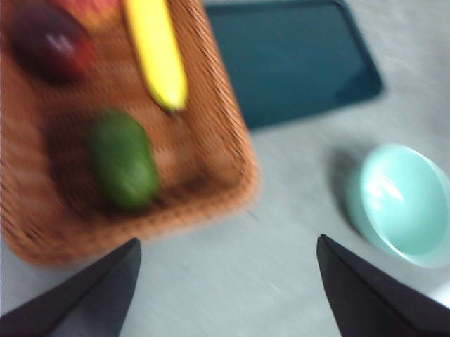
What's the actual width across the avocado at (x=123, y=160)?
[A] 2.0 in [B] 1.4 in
[A]
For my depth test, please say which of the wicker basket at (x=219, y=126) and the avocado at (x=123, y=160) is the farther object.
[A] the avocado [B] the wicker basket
[B]
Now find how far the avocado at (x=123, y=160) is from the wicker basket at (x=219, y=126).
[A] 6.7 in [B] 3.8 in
[B]
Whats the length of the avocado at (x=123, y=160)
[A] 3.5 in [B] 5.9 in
[A]
